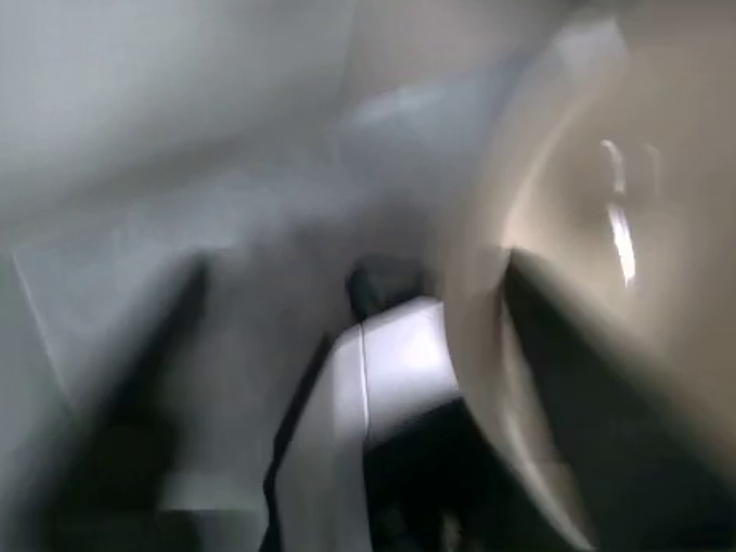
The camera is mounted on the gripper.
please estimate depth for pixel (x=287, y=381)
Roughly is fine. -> ~66 cm
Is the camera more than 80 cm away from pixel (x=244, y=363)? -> no
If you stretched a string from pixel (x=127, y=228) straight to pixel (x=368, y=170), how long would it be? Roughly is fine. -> ~30 cm
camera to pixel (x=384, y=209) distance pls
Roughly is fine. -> ~66 cm
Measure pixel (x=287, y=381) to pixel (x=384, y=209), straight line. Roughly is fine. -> ~25 cm
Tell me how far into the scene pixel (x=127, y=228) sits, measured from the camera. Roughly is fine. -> ~59 cm
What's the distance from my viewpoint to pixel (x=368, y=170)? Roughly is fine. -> ~65 cm
